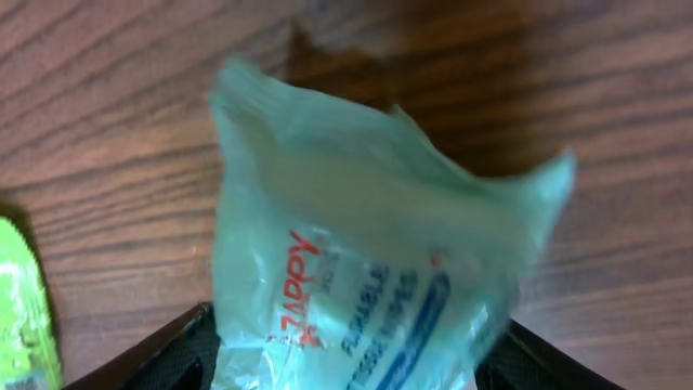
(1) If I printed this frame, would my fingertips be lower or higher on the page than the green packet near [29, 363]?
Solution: higher
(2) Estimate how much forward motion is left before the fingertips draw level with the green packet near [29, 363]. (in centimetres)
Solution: 4.7 cm
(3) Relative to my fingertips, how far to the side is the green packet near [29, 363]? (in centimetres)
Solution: 15.3 cm to the left
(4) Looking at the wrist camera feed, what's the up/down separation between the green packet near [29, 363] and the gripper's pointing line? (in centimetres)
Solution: 7.5 cm down
